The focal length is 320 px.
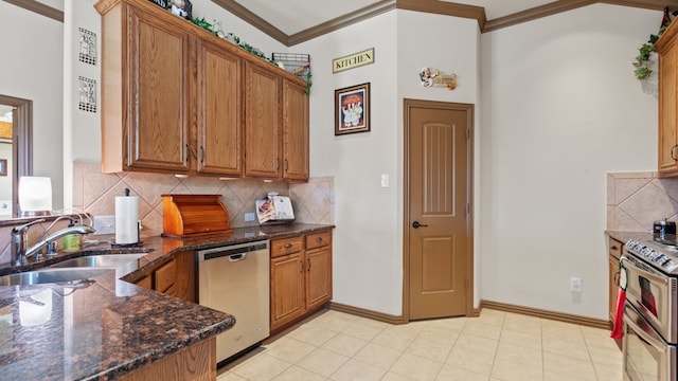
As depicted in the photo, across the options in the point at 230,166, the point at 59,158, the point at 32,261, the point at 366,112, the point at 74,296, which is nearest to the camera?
the point at 74,296

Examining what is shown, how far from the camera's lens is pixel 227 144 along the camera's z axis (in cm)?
257

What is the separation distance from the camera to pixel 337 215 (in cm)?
327

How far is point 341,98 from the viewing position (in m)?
3.23

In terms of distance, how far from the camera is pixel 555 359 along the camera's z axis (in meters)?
2.28

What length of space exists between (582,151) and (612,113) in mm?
387

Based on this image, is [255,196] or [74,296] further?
[255,196]

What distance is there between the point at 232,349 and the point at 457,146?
8.39 ft

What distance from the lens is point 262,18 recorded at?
10.6 feet

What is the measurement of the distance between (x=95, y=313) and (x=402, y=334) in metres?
2.38

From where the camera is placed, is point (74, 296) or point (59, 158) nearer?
point (74, 296)

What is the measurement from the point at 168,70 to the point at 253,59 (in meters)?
0.79

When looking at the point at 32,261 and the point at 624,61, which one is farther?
the point at 624,61

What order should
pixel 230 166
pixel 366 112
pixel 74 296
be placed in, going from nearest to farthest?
pixel 74 296
pixel 230 166
pixel 366 112

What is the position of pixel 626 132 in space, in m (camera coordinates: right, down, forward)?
(2.48, -0.50, 2.72)

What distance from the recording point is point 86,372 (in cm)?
55

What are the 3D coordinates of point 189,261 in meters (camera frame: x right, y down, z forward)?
(-0.96, 0.46, 2.03)

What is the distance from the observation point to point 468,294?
3.03m

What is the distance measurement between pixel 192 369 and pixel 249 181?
8.46ft

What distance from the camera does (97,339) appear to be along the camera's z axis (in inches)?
26.8

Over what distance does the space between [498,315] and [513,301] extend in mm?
231

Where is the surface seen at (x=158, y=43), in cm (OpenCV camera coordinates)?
(-121, -99, 212)

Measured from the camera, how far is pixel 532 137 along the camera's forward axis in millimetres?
3057
